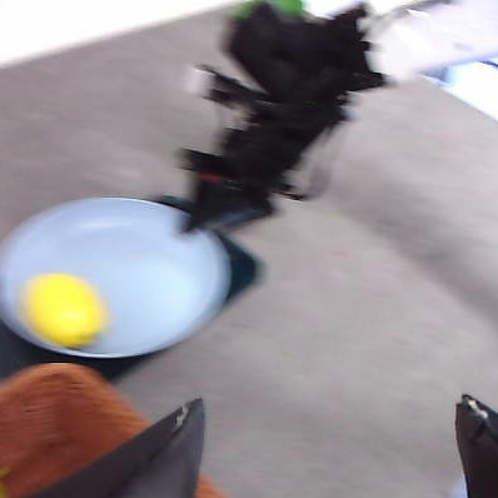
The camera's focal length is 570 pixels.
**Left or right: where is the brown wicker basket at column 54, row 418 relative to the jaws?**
From what I can see, left.

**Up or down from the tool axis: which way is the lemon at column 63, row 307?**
Shift down.

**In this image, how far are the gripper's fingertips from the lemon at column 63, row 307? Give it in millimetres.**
427 millimetres, roughly.

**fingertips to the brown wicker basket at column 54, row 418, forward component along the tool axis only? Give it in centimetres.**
I'd say 27.2 centimetres.

